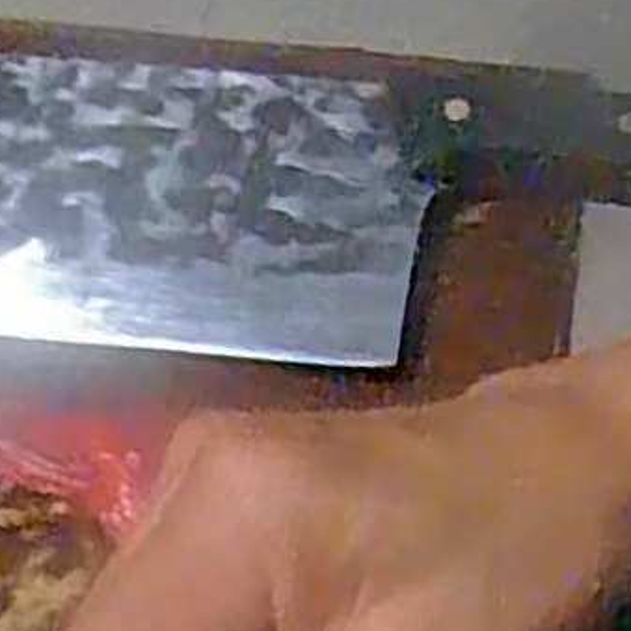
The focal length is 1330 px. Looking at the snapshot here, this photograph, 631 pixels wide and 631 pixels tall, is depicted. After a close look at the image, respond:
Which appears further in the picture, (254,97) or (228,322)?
(254,97)

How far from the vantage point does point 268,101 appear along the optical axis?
0.378 m

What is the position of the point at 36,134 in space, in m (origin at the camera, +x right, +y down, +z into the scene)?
(-0.079, -0.051, 0.379)

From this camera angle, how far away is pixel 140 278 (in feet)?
1.158

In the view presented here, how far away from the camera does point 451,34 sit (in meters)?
1.092

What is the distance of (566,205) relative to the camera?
36.5 centimetres

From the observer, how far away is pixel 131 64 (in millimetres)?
387

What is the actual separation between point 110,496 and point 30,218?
0.330 ft

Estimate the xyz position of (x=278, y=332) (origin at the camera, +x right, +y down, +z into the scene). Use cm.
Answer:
(-1.0, 0.4, 34.0)

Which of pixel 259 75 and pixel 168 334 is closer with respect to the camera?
pixel 168 334

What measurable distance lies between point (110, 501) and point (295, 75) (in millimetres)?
144

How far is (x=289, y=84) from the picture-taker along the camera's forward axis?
0.380 meters

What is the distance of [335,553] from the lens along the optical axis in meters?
0.205

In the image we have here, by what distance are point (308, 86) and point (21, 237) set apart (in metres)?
0.090

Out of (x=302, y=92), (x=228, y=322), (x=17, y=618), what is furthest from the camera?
(x=302, y=92)

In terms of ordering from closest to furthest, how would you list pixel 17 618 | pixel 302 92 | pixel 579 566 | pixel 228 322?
1. pixel 579 566
2. pixel 17 618
3. pixel 228 322
4. pixel 302 92

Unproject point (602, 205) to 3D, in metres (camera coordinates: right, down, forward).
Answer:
(0.077, -0.029, 0.363)

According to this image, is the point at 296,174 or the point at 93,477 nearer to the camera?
the point at 93,477

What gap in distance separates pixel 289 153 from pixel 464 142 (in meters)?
0.048

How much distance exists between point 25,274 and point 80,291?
1.7 cm

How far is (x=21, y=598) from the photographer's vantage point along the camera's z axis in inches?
11.24

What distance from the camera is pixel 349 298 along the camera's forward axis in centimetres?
34.4

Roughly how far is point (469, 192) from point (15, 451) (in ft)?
0.467
